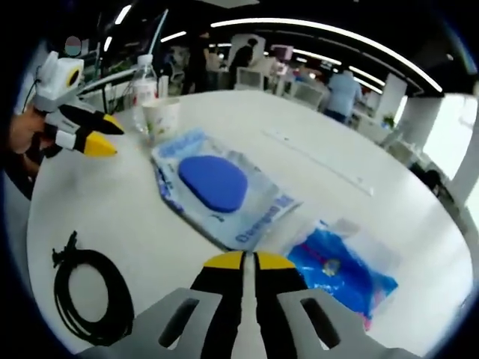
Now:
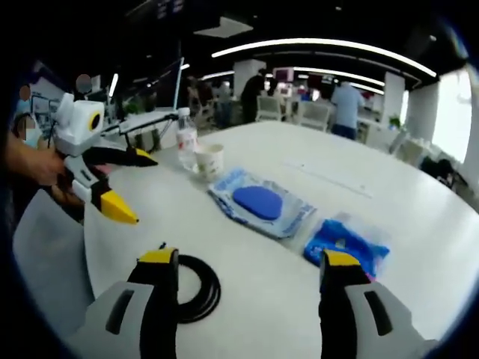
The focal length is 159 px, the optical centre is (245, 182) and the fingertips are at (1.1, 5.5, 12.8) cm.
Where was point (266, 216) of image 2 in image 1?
[214, 205]
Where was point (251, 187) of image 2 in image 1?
[207, 157]
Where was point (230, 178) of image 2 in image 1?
[182, 142]
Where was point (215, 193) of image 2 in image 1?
[156, 161]
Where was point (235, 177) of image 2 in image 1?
[190, 142]
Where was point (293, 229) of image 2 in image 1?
[254, 235]
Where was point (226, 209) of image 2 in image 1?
[162, 186]
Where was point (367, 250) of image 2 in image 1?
[368, 281]
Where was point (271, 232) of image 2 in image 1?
[216, 235]
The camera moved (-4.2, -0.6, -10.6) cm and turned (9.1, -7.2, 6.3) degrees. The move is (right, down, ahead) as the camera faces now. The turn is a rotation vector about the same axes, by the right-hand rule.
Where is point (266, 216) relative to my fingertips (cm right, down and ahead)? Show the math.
Same point in image 1: (214, 205)
Lens distortion: small
Without the rotation = (214, 205) rotated by (-9.1, 7.2, -6.3) degrees = (238, 233)
Disparity in x = 238 - 266 = -28 px
Pixels from centre = 238 - 245 = -7 px
Depth = (focal length × move right - pixels from centre × move ahead) / disparity = (159 × (-4.2) - (-7) × (-10.6)) / (-28) = (-667.8 - 74.2) / (-28) = -742 / (-28) = 26.5 cm
Right of the camera ≈ 3.4 cm
Down from the camera ≈ 5.9 cm
Offset = (right, down, depth) - fingertips = (3.4, 5.9, 26.5) - (1.1, 5.5, 12.8) = (2.3, 0.4, 13.7) cm
Would the fingertips close on that exact spot? no
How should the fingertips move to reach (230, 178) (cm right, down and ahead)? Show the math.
Same point in image 1: (182, 142)
Lens distortion: too large to triangulate
Depth by eye ≈ 36.2 cm
Right of the camera ≈ -3.6 cm
Down from the camera ≈ -0.9 cm
Offset = (right, down, depth) - fingertips = (-3.6, -0.9, 36.2) - (1.1, 5.5, 12.8) = (-4.7, -6.4, 23.4) cm
Would the fingertips close on that exact spot? no
